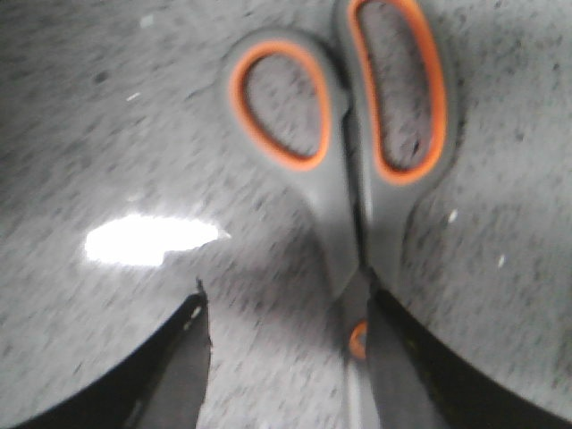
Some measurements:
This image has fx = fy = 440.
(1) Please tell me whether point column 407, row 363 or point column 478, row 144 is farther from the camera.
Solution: point column 478, row 144
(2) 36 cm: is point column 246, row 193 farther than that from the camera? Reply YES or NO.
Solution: NO
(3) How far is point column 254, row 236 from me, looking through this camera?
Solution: 15.9 cm
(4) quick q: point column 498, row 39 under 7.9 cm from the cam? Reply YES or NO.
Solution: NO
